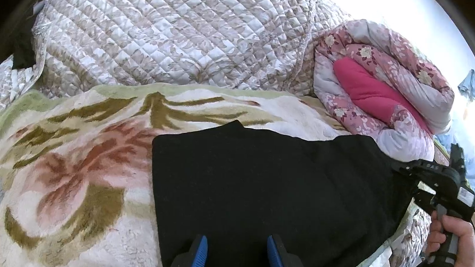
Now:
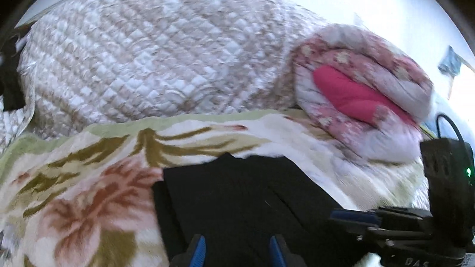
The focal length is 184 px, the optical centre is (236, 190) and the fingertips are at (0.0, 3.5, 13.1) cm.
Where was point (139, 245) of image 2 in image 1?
[126, 203]
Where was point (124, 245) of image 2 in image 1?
[110, 203]
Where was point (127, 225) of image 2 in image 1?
[117, 182]
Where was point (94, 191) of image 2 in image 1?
[90, 147]
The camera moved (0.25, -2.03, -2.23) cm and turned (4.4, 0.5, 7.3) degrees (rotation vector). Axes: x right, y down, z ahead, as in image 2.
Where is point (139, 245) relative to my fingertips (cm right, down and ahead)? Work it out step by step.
In image 1: (126, 203)
Lens distortion: large, but it mostly cancels out here
With the camera's turn undone = (126, 203) rotated by (-4.4, -0.5, -7.3) degrees = (126, 232)
Shift in x = 126 - 139 = -13 px
Pixels from centre = 126 - 236 = -110 px
Depth = (focal length * move right - pixels from centre * move ahead) / shift = (184 * 0.25 - (-110) * (-2.23)) / (-13) = (46 - 245.3) / (-13) = -199.3 / (-13) = 15.3 cm
Right of the camera: about -9.2 cm
Down from the camera: about 5.2 cm
From the fingertips = (right, down, depth) - fingertips = (-9.2, 5.2, 15.3) - (0.0, 3.5, 13.1) = (-9.2, 1.7, 2.2) cm
If I closed now, would that point be between the fingertips? no
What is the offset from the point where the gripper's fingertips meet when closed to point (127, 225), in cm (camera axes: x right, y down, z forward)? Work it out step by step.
In image 1: (117, 182)
Lens distortion: too large to triangulate
Depth: about 17.5 cm
Right of the camera: about -12.0 cm
Down from the camera: about 3.9 cm
From the fingertips = (right, down, depth) - fingertips = (-12.0, 3.9, 17.5) - (0.0, 3.5, 13.1) = (-12.0, 0.4, 4.4) cm
If I closed now, would that point be between the fingertips? no
